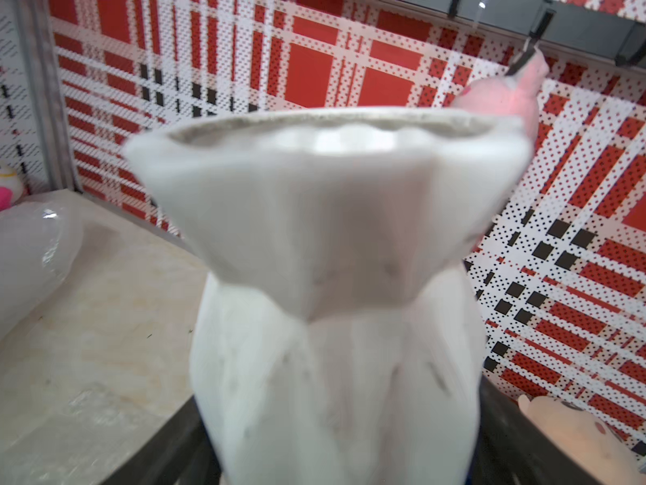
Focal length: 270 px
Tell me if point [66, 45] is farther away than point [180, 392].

Yes

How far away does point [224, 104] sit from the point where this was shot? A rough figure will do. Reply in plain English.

47 centimetres, roughly.

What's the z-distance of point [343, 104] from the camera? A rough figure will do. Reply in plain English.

That's 39 centimetres.

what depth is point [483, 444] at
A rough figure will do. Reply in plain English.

It's about 7 centimetres away.

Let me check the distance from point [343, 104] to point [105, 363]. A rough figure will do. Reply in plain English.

That's roughly 44 centimetres.

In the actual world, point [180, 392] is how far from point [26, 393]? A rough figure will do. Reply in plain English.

Looks like 14 centimetres.

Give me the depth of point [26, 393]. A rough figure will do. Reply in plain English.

It's about 31 centimetres away.

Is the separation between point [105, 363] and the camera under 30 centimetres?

No

